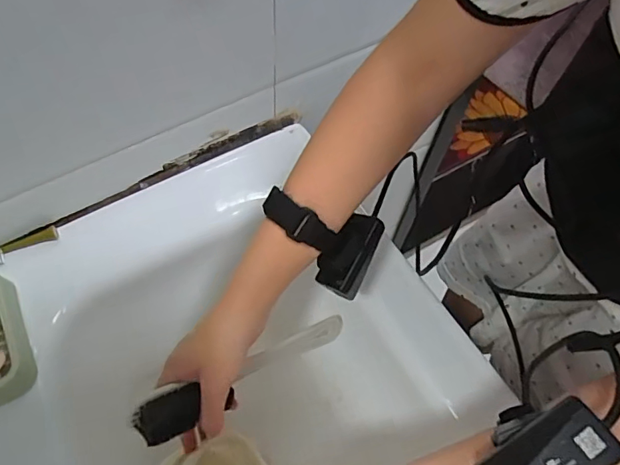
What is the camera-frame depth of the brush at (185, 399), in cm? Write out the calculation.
Opposite edges: (131, 425), (342, 329)
Physical size across the line of sight ≈ 20.9 cm
Apparent size = √((342 - 131)² + (425 - 329)²) = 232 px
Focal length ≈ 460 px
Depth = focal length × physical size / apparent size = 460 × 20.9 / 232 = 41.4 cm
